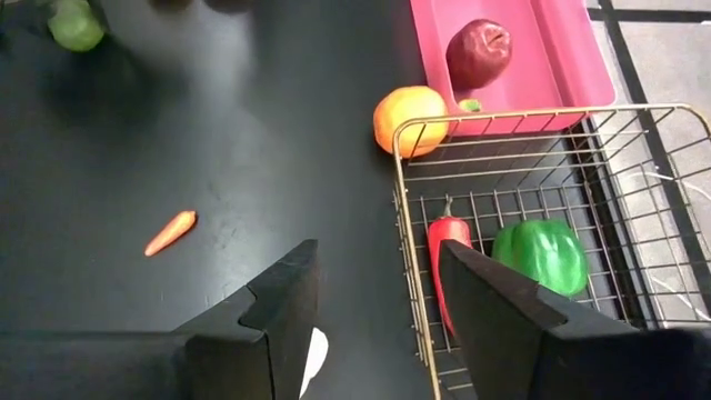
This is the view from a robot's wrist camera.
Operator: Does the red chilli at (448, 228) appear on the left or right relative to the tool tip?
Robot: From what I can see, right.
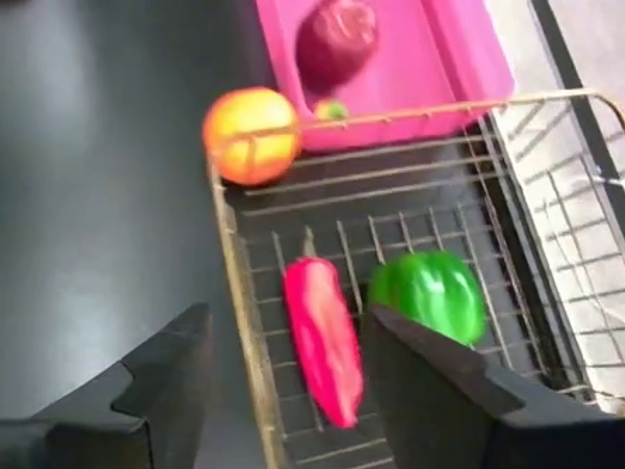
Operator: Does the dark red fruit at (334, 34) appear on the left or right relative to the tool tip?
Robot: From what I can see, right.
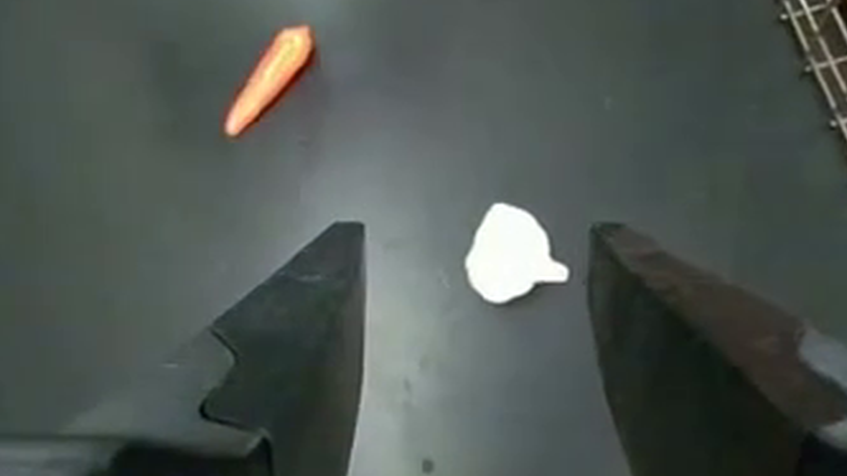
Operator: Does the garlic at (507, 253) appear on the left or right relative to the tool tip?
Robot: From what I can see, right.
